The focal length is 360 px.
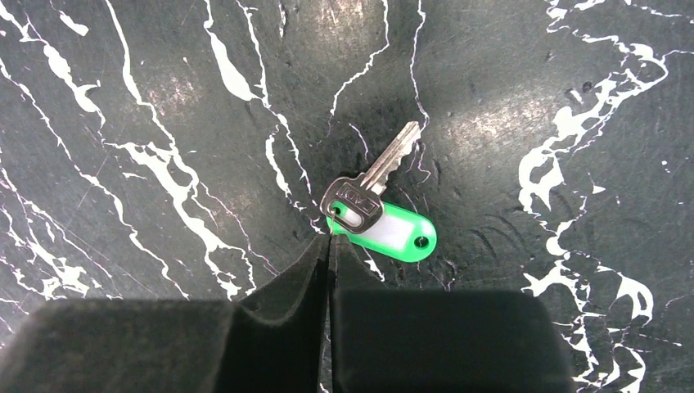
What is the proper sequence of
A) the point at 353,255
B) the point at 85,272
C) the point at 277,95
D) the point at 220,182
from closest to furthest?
the point at 353,255
the point at 277,95
the point at 220,182
the point at 85,272

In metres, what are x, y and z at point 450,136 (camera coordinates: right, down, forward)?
(0.039, -0.024, 0.135)

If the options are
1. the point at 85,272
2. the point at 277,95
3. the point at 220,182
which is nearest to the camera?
the point at 277,95

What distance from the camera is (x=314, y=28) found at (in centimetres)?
12.5

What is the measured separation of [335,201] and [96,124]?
11.1cm

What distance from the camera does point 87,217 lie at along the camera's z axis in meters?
0.18

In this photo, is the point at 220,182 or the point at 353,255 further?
the point at 220,182

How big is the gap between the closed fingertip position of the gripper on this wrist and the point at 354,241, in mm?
12

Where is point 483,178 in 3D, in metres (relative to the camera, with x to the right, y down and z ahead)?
(0.054, -0.009, 0.140)

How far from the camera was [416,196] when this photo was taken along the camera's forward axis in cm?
14.8

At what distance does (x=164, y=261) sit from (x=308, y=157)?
10.2cm

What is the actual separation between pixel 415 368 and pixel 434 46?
0.12m

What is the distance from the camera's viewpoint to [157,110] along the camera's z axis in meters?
0.15

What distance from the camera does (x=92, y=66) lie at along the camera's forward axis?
143 mm

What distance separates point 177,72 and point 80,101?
0.05 meters

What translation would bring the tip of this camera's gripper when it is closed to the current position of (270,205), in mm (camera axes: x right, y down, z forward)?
(-27, -15, 11)

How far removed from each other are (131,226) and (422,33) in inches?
6.39

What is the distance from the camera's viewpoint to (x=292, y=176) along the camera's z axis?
0.15m

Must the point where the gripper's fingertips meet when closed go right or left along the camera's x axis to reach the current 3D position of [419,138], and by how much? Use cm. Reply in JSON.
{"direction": "right", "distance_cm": 3.6}

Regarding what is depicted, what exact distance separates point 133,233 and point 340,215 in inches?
4.35

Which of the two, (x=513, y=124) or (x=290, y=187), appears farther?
(x=290, y=187)

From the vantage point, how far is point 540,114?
0.13 m

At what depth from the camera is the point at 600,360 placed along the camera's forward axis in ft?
0.57

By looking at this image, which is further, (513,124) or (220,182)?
(220,182)

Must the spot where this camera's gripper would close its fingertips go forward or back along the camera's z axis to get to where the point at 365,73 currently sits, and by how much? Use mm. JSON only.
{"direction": "back", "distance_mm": 20}

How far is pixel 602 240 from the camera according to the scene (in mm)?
144

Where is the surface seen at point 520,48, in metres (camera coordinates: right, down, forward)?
(0.058, -0.051, 0.118)
